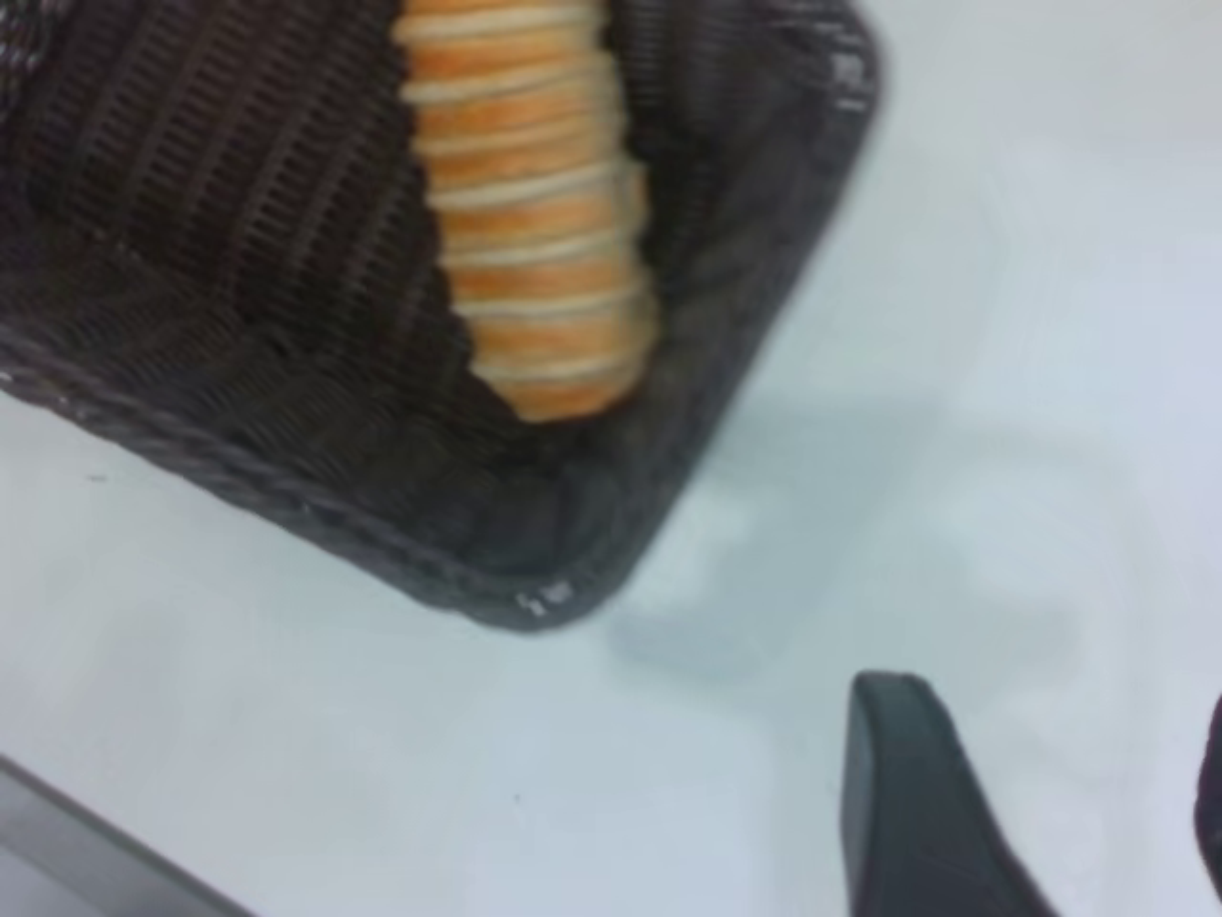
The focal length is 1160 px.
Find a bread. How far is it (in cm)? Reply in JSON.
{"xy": [537, 186], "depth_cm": 33.1}
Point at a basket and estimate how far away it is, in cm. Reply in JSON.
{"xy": [222, 287], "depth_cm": 40.8}
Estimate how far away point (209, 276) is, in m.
0.407
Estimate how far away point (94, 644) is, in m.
0.424
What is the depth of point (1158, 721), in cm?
40.8
